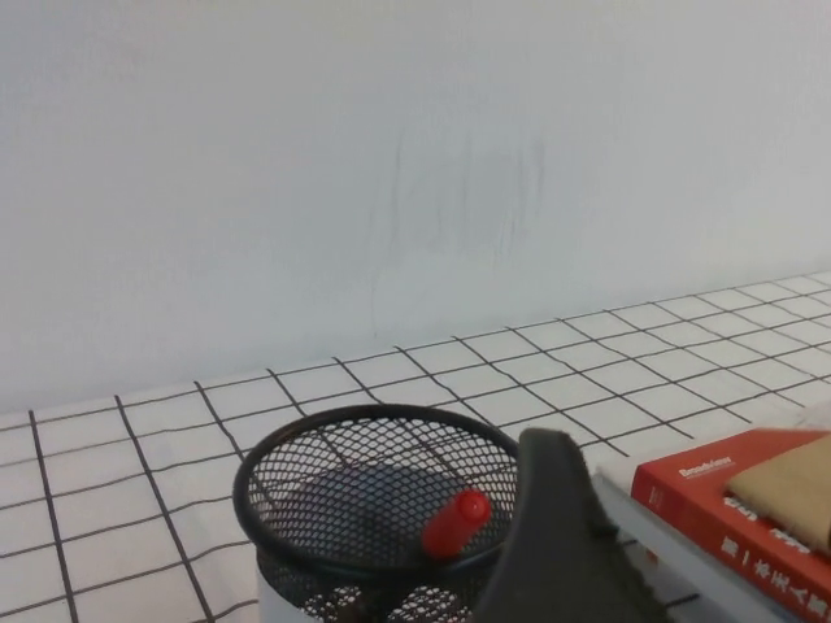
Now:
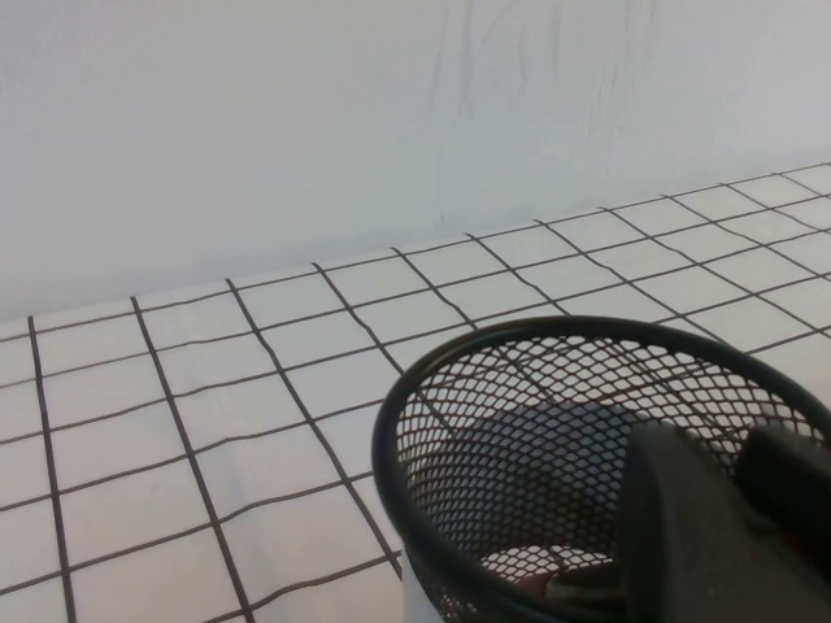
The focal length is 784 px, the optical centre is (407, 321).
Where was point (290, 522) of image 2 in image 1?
[244, 560]
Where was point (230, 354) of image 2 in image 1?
[198, 439]
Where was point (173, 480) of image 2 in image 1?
[152, 532]
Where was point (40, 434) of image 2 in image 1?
[44, 499]
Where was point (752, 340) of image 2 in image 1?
[611, 429]
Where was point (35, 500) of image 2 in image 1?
[42, 546]
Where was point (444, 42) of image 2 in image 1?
[376, 198]
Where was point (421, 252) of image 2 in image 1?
[357, 361]
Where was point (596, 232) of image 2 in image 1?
[500, 347]
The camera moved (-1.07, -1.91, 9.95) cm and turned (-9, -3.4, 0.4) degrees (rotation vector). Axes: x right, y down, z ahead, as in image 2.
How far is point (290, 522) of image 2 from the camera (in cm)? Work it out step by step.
In image 1: (244, 560)
Lens distortion: small
Corrected for the turn = (244, 560) rotated by (9, 3.4, -0.4) degrees = (298, 430)
Shift in y = 430 − 522 = -92 px
Pixels from centre = 430 − 321 = 109 px
Depth = (focal length × move down − pixels from centre × move ahead) ÷ shift = (784 × (-1.91) − 109 × 9.95) ÷ (-92) = (-1497.44 − 1084.55) ÷ (-92) = -2581.99 ÷ (-92) = 28.1 cm
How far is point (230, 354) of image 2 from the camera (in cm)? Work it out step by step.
In image 1: (198, 439)
Lens distortion: small
Corrected for the turn = (198, 439) rotated by (9, 3.4, -0.4) degrees = (250, 315)
Shift in y = 315 − 354 = -39 px
Pixels from centre = 315 − 321 = -6 px
Depth = (focal length × move down − pixels from centre × move ahead) ÷ shift = (784 × (-1.91) − (-6) × 9.95) ÷ (-39) = (-1497.44 − (-59.7)) ÷ (-39) = -1437.74 ÷ (-39) = 36.9 cm
